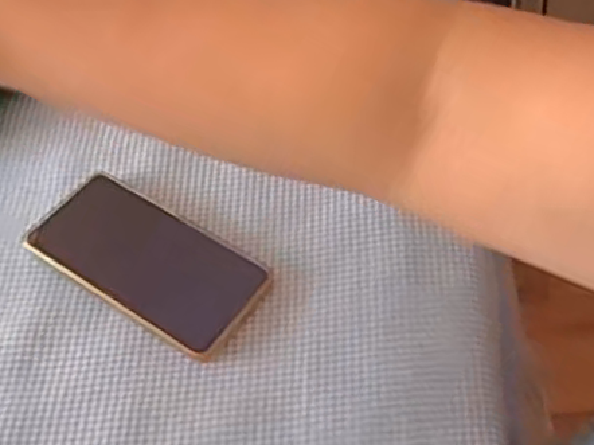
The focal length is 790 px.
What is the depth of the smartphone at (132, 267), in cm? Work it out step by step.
Edge pixels: (59, 204), (242, 323)
True span across the view ≈ 15.0 cm
Span in pixels = √((242 - 59)² + (323 - 204)²) = 218 px
Depth = focal length · true span / span in pixels = 790 · 15.0 / 218 = 54.4 cm
